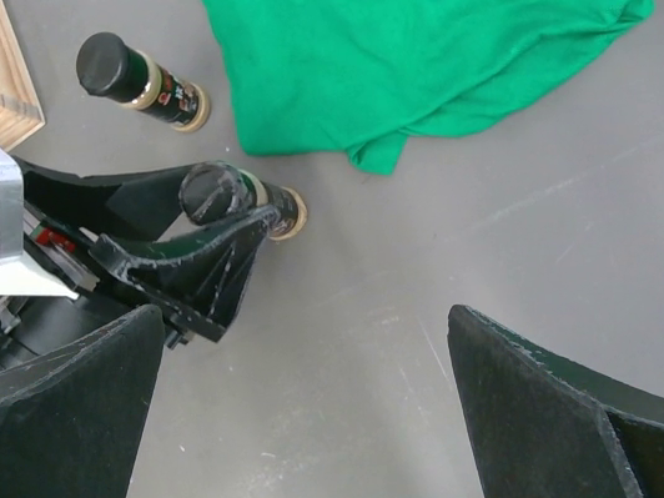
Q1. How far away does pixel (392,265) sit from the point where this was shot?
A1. ~35.5 centimetres

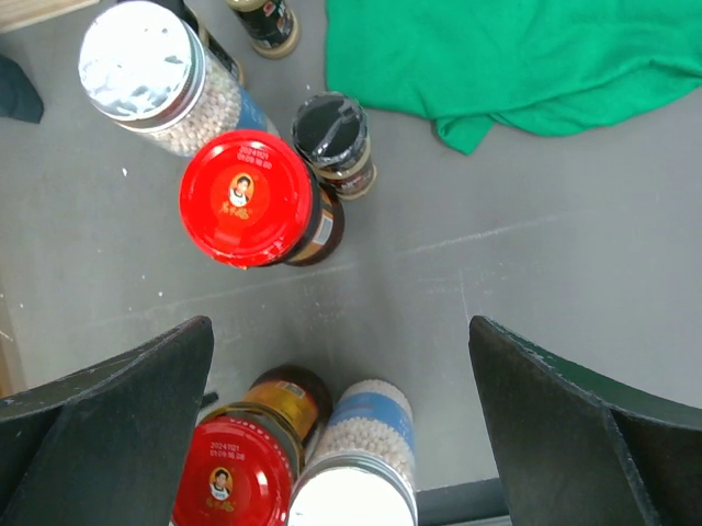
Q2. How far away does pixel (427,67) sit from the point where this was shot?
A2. ~30.9 centimetres

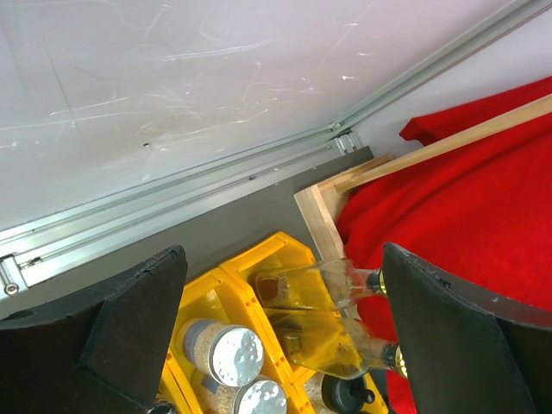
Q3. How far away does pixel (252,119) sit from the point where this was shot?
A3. ~46.6 centimetres

